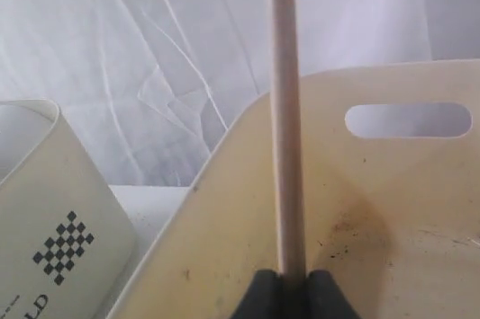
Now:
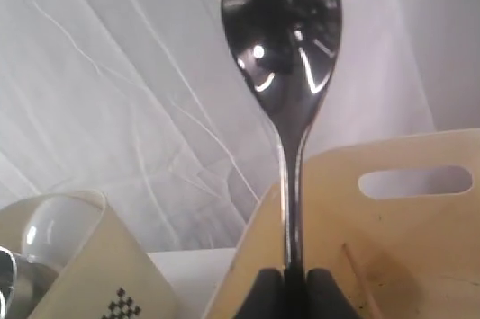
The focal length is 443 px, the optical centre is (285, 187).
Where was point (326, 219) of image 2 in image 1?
[306, 157]
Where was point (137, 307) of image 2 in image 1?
[90, 235]
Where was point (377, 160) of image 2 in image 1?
[370, 91]
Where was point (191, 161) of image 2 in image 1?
[162, 88]
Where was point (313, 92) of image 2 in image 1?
moved
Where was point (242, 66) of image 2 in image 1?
moved
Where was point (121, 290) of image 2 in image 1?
[72, 214]
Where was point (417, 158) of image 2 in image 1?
[414, 92]
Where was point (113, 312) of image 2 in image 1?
[61, 236]
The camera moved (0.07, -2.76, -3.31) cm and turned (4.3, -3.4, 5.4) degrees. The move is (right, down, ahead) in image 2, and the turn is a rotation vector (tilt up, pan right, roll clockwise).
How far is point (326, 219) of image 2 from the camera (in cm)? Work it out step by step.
Match in image 1: (306, 157)
Lens distortion: small
Without the rotation = (306, 157) rotated by (-4.3, 3.4, -5.4) degrees = (331, 187)
Parallax in y = 187 - 219 = -32 px
Pixels from centre = 187 - 187 = 0 px
Depth = (focal length * move down - pixels from centre * move ahead) / parallax = (443 * (-2.76) - 0 * (-3.31)) / (-32) = (-1222.68 - 0) / (-32) = -1222.68 / (-32) = 38.2 cm
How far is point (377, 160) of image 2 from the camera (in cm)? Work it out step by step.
Match in image 1: (370, 91)
Lens distortion: small
Without the rotation = (370, 91) rotated by (-4.3, 3.4, -5.4) degrees = (388, 116)
Parallax in y = 116 - 160 = -44 px
Pixels from centre = 116 - 187 = -71 px
Depth = (focal length * move down - pixels from centre * move ahead) / parallax = (443 * (-2.76) - (-71) * (-3.31)) / (-44) = (-1222.68 - 235.01) / (-44) = -1457.69 / (-44) = 33.1 cm
